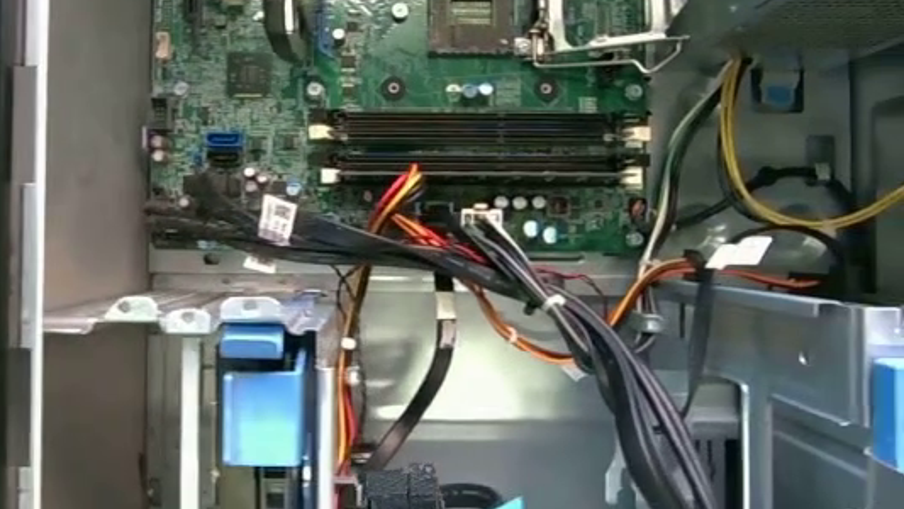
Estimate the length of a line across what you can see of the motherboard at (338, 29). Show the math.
True size ~ 23.5 cm
Endpoints: (156, 28), (637, 32)
Apparent size = sqrt((637 - 156)**2 + (32 - 28)**2) = 481 px
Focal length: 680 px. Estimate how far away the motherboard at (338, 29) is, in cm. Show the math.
Distance = focal length * true size / apparent size = 680 * 23.5 / 481 = 33.2 cm
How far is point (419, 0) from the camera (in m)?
0.33
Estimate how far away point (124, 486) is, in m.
0.30
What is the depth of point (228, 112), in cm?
33.2
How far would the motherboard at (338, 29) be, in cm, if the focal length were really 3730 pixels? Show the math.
Distance = focal length * true size / apparent size = 3730 * 23.5 / 481 = 182.2 cm
